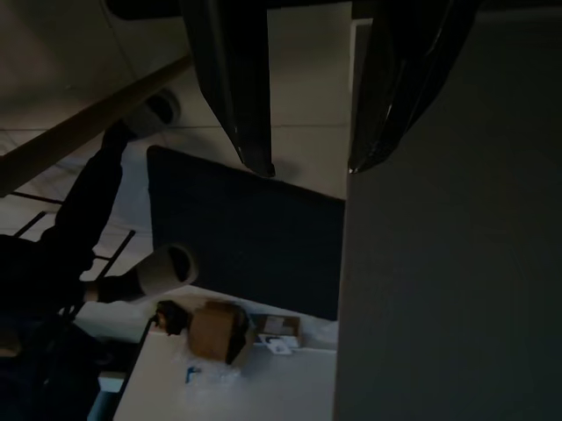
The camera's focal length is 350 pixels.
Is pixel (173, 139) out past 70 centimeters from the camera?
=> Yes.
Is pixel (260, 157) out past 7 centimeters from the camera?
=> Yes.
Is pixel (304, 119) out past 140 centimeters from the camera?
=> No.
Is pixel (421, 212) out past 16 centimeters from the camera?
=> Yes.
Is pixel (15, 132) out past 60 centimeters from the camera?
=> Yes.
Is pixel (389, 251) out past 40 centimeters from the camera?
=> No.
